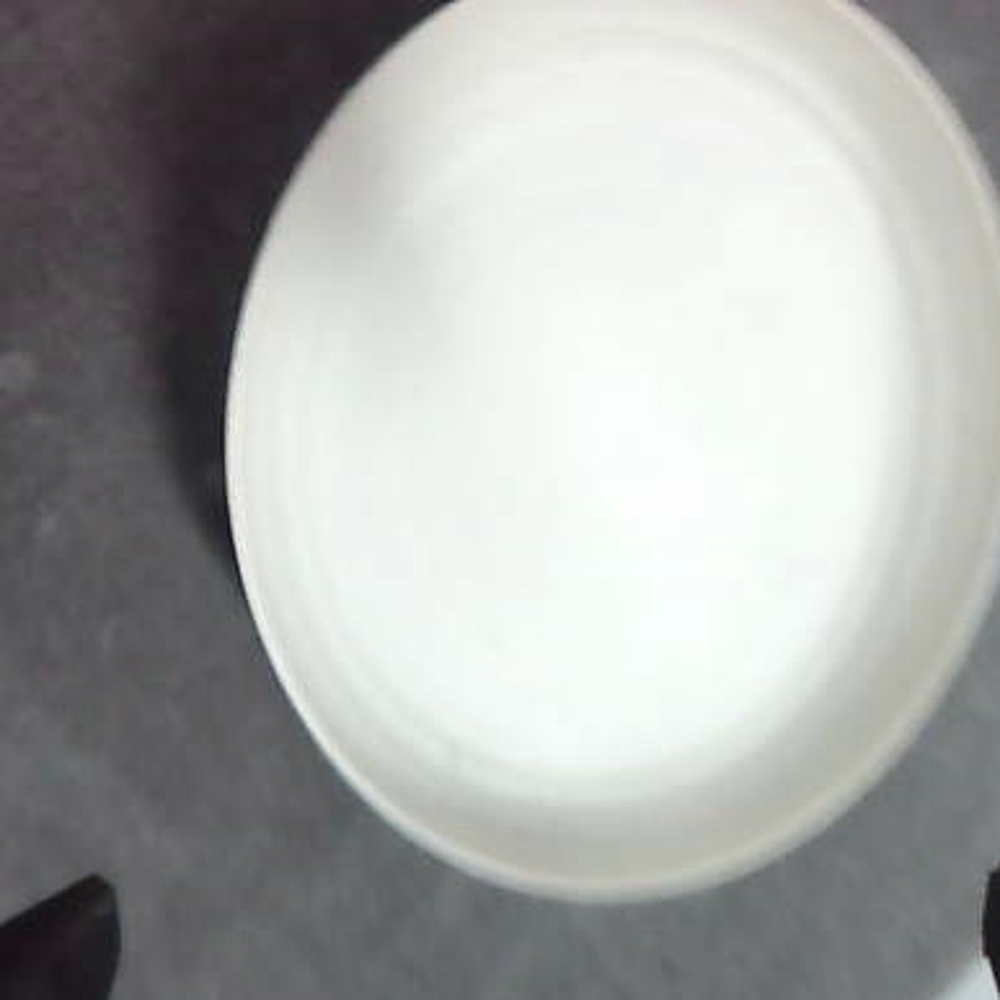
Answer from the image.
Could you work out how far sideways the hand must move to line up with the white plate @ (629, 440), in centimeters?
1.6 right

On the wrist camera, does the arm need to shift up or down to be pointed dead at the white plate @ (629, 440)?
up

How much reach is still needed along the approach axis to get level with the white plate @ (629, 440), in centimeters? Number only.
17.2

